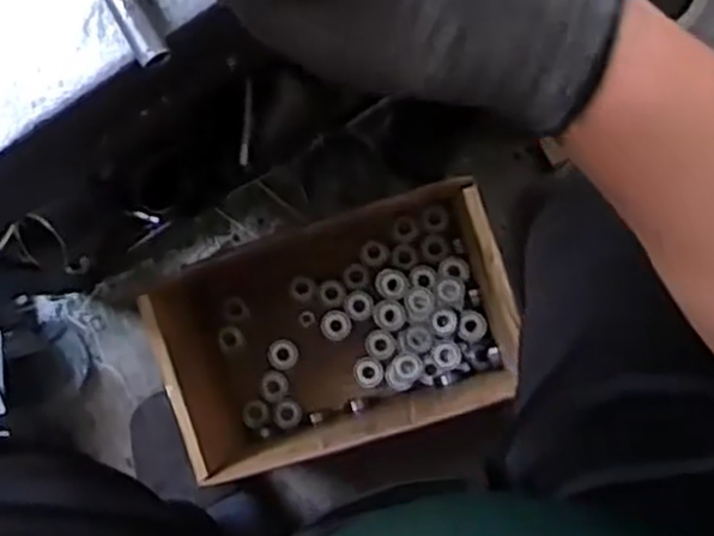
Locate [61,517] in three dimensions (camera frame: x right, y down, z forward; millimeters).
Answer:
(-190, 161, 562)

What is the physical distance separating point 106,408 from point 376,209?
1.355 ft

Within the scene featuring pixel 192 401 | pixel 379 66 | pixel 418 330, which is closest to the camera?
pixel 379 66

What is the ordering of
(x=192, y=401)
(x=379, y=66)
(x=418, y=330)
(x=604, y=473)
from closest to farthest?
1. (x=379, y=66)
2. (x=604, y=473)
3. (x=192, y=401)
4. (x=418, y=330)

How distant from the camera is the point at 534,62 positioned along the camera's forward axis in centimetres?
31.3

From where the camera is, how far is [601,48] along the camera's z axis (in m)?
0.315

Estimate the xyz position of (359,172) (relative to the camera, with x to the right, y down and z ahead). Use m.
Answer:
(0.003, -0.105, 0.972)

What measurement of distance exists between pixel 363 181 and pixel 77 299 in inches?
13.76

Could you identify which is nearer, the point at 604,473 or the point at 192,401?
the point at 604,473

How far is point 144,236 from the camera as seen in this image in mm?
940

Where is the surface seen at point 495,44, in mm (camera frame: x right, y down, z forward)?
(47, -77, 309)

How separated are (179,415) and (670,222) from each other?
19.83 inches

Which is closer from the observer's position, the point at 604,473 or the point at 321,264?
the point at 604,473

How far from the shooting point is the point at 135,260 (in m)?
0.986

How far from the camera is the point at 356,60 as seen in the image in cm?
31.5

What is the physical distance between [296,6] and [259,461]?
0.542 meters

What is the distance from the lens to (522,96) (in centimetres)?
31.9

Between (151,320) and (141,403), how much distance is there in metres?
0.229

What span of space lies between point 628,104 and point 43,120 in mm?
352

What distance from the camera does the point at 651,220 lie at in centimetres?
38.9

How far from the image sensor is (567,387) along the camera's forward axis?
1.710 feet

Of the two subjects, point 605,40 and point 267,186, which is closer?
point 605,40

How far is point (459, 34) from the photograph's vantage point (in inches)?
12.03
